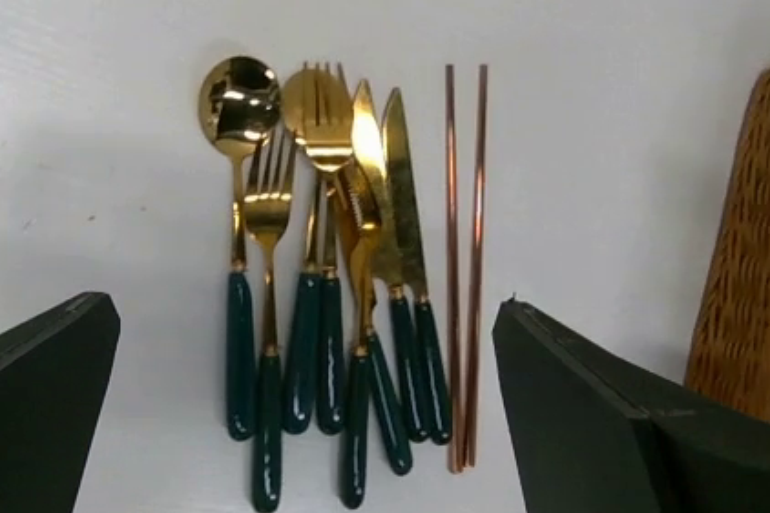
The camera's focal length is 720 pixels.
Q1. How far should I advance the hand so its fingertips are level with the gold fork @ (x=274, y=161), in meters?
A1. Looks like 0.166 meters.

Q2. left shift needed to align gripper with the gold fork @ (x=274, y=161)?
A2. Yes

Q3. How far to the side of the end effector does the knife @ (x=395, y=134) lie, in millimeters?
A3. Roughly 40 millimeters to the right for the knife @ (x=395, y=134).

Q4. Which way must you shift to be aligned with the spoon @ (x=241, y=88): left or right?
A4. Left, as far as I can tell.

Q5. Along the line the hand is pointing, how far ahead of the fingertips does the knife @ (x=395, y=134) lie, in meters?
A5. About 0.201 meters, forward only.

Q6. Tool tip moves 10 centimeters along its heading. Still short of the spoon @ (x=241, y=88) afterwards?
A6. Yes

